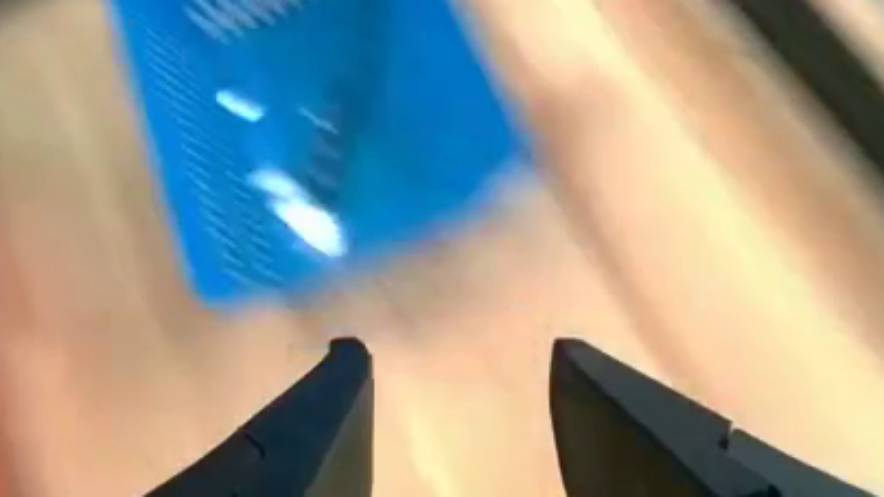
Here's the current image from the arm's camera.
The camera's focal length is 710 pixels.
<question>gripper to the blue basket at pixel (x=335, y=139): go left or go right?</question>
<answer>left</answer>
